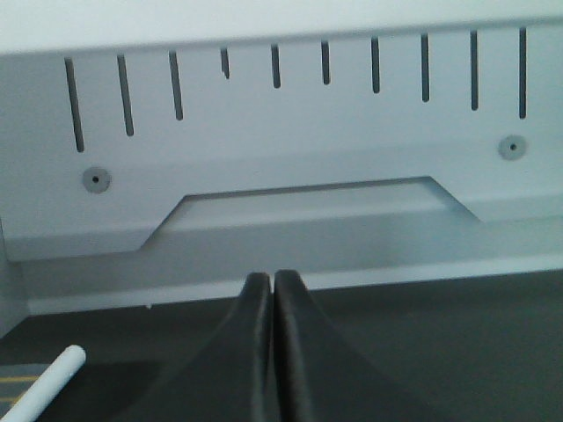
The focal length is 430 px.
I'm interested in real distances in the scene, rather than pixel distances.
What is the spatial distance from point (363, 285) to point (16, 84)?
0.812 meters

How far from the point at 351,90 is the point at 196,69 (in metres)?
0.307

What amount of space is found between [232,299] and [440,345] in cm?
42.6

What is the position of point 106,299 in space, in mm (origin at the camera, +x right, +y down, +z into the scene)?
(-348, 229, 926)

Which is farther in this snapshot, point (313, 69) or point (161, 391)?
point (313, 69)

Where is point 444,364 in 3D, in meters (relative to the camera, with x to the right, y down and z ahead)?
(0.254, 0.251, 0.631)

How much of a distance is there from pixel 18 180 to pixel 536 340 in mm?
962

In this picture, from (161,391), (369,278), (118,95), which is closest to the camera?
(161,391)

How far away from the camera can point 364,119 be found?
0.865 m

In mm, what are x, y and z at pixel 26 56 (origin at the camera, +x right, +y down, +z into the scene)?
(-462, -258, 827)

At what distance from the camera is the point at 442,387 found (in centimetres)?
57.8

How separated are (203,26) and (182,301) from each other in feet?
1.862

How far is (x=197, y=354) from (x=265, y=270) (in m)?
0.863

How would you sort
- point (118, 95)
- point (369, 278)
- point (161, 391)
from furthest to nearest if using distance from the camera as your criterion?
point (369, 278)
point (118, 95)
point (161, 391)

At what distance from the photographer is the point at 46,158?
0.853 meters

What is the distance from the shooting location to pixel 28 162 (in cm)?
85.2

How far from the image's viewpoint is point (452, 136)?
0.876 meters

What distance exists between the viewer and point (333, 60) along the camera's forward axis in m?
0.849

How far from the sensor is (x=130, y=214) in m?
0.876

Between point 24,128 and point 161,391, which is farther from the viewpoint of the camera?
point 24,128

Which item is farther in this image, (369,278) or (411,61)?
(369,278)

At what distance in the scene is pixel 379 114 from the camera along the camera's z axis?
2.838ft

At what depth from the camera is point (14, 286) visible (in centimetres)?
88.7
